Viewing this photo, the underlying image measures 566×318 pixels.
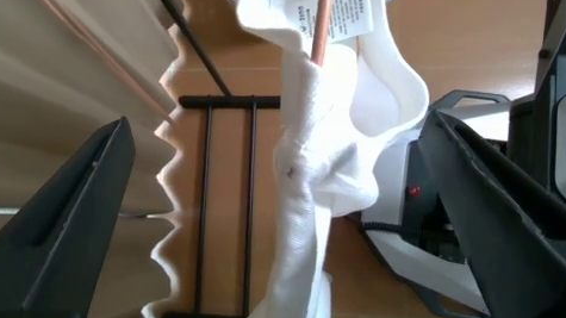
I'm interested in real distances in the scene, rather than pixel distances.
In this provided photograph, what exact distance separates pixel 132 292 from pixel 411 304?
0.816 meters

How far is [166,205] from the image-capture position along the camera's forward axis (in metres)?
1.306

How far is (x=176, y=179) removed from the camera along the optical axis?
4.516ft

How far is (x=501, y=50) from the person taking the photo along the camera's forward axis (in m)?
1.347

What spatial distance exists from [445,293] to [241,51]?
101.4cm

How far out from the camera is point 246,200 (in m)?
1.340

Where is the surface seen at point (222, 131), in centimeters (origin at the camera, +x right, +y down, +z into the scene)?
(-22.1, -10.0, 139.2)

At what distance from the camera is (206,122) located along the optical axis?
4.589ft

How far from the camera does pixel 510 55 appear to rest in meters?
1.340

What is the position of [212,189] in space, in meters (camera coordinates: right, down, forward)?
(-0.249, 0.108, 1.360)

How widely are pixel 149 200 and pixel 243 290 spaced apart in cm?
43.0

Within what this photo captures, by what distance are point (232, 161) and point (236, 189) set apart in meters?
0.102

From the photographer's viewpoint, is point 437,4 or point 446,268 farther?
point 437,4

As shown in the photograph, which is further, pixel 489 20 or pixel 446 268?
pixel 489 20

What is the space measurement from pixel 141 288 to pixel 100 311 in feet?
0.735

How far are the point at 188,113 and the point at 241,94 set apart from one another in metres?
0.207

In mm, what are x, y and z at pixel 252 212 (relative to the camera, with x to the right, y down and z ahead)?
(-108, 181, 1326)

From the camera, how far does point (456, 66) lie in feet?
4.456

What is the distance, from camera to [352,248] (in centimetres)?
124.4

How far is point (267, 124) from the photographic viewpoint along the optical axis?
4.508 ft
